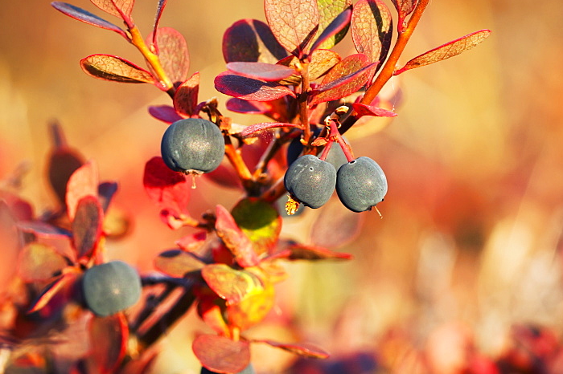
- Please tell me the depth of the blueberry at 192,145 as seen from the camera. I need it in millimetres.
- 102 mm
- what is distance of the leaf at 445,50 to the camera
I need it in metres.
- 0.102 m
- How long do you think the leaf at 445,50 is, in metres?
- 0.013 m
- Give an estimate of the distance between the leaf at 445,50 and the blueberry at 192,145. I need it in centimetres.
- 3.4 cm
